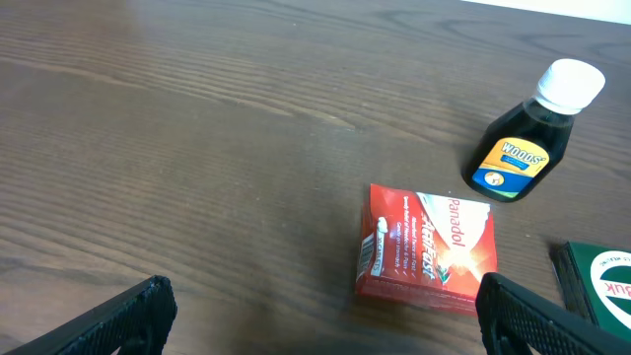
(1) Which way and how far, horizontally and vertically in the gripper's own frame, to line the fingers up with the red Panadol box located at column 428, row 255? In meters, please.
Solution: 0.068 meters to the right; 0.056 meters down
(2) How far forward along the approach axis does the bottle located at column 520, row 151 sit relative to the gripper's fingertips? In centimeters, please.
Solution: 13.6 centimeters
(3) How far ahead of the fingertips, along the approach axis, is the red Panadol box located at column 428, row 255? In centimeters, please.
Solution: 8.3 centimeters
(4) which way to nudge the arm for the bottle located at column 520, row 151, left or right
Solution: right
